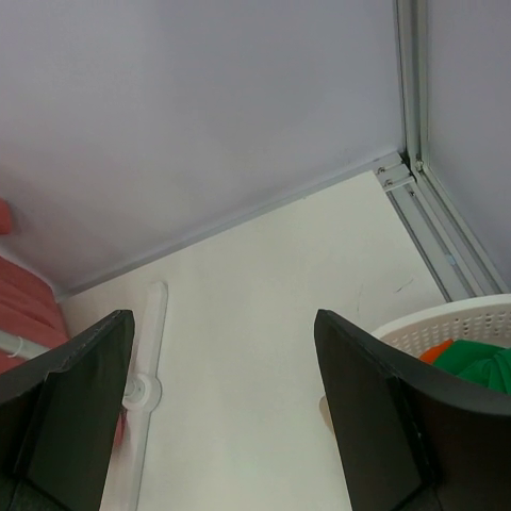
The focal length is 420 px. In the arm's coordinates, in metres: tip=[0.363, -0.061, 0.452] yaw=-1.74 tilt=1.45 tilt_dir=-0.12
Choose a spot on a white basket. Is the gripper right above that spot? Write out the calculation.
White basket: at (503, 319)
Spot straight below the gripper: (367, 460)
Gap right in the picture ≈ 0.175 m
Gap up in the picture ≈ 0.124 m
Picture right, in the arm's axes = (cos(yaw), sin(yaw)) = (cos(-1.74), sin(-1.74)) = (-0.168, -0.986)
Picture up, in the arm's axes = (-sin(yaw), cos(yaw)) = (0.986, -0.168)
Move = gap right · picture right + gap up · picture up = 0.175 · (-0.168, -0.986) + 0.124 · (0.986, -0.168) = (0.093, -0.193) m
Goal = tip + move = (0.363, -0.061) + (0.093, -0.193) = (0.456, -0.254) m
Distance to move = √(0.093² + (-0.193)²) = 0.214 m
Lined up (within 0.02 m)? 0.214 ≥ 0.02, so no
